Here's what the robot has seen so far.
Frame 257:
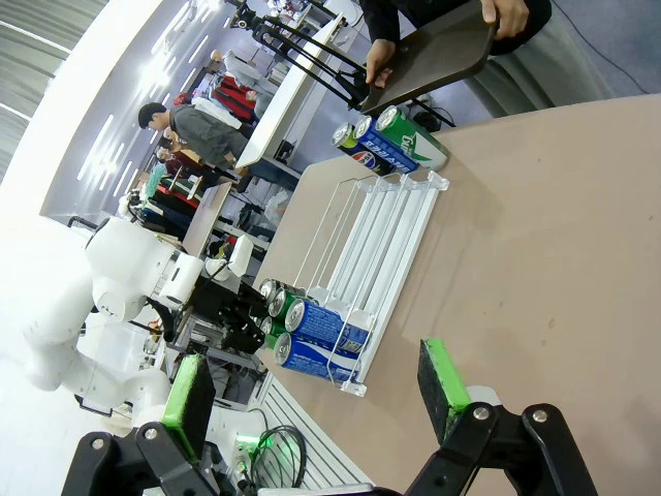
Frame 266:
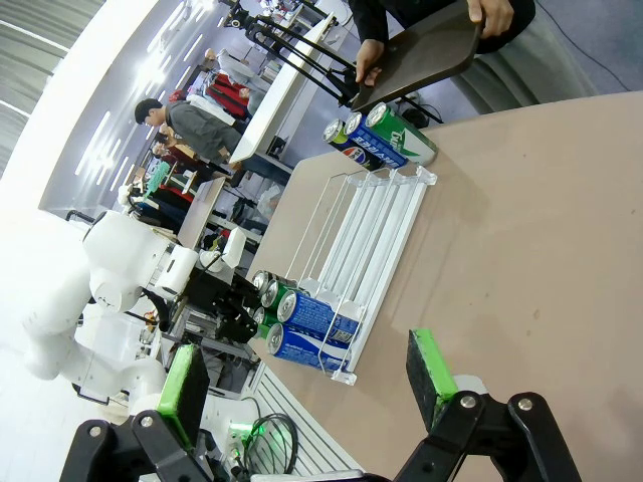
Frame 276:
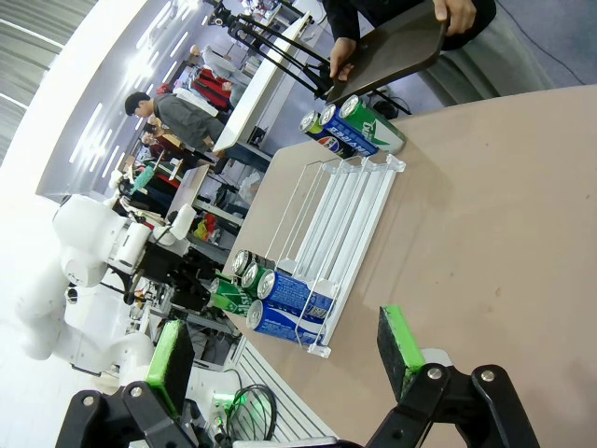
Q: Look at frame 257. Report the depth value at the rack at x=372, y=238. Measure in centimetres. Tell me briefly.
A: Close to 70.9 cm.
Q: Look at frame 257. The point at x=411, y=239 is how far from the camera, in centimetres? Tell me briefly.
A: About 61.0 cm from the camera.
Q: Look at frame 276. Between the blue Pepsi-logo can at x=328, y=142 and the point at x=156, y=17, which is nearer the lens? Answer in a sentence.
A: The closer one is the blue Pepsi-logo can at x=328, y=142.
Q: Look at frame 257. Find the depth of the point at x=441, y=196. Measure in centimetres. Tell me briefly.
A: Estimated at 59.9 cm.
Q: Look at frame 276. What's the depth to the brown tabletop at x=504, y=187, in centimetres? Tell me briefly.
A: Around 40.1 cm.
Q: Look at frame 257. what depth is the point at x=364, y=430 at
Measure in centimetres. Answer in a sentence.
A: I'd say 52.6 cm.
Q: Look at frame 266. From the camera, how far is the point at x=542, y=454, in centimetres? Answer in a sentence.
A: It's about 7.1 cm away.
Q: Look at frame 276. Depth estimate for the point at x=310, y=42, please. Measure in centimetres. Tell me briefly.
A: Approximately 331.3 cm.
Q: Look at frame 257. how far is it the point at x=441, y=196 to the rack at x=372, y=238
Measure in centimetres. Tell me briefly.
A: Straight line: 16.4 cm.
